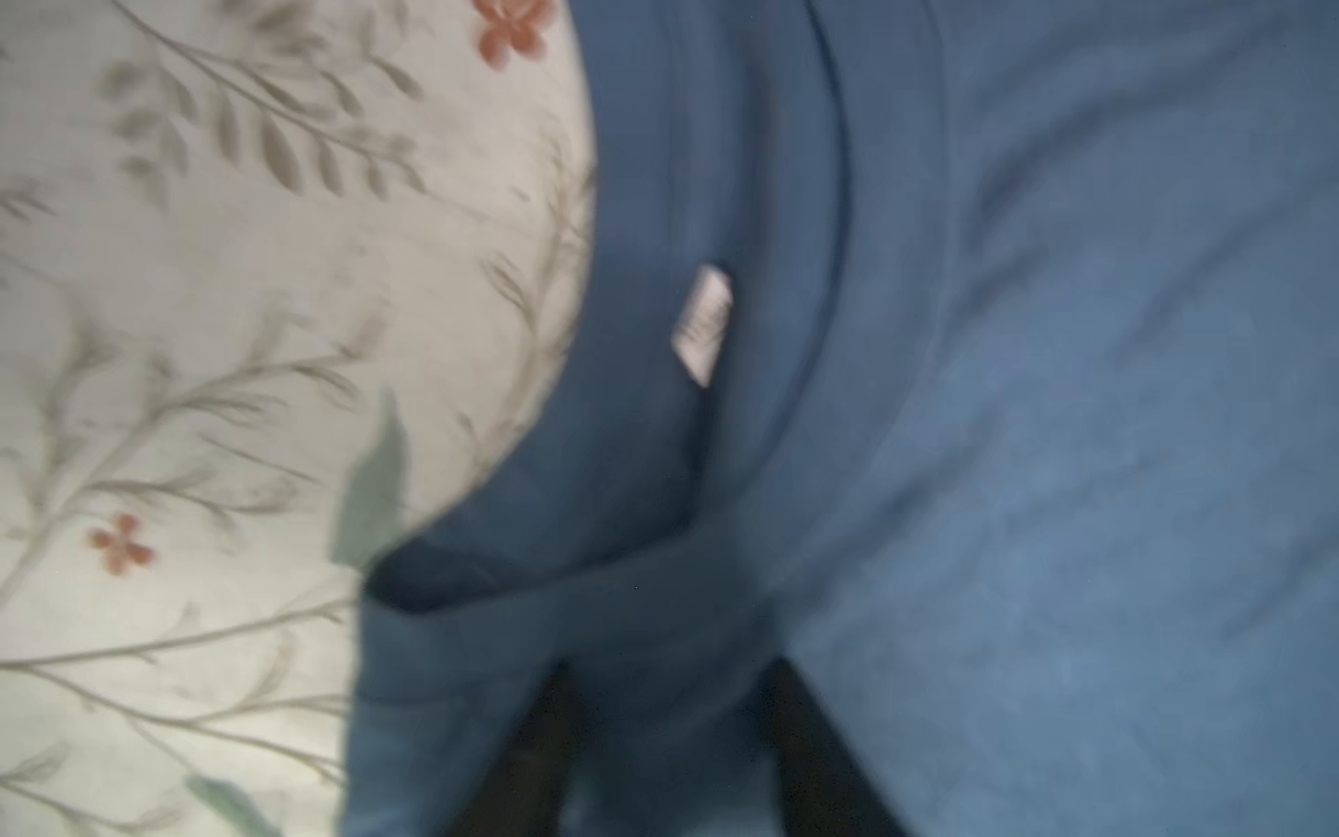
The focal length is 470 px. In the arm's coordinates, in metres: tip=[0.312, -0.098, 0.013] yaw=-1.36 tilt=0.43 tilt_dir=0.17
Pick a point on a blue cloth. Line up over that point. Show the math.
Blue cloth: pixel (987, 489)
Spot straight below the gripper: (666, 690)
Offset right in the image ≈ 0.063 m
Offset up in the image ≈ 0.038 m
Image right, in the arm's axes = (cos(yaw), sin(yaw)) = (cos(-1.36), sin(-1.36)) = (0.209, -0.978)
Image up, in the arm's axes = (-sin(yaw), cos(yaw)) = (0.978, 0.209)
Move = offset right × image right + offset up × image up = 0.063 × (0.209, -0.978) + 0.038 × (0.978, 0.209) = (0.050, -0.054) m
Goal = tip + move = (0.312, -0.098) + (0.050, -0.054) = (0.362, -0.152) m
Distance to move = √(0.050² + (-0.054)²) = 0.074 m
Already lined up (within 0.02 m)? 0.074 ≥ 0.02, so no
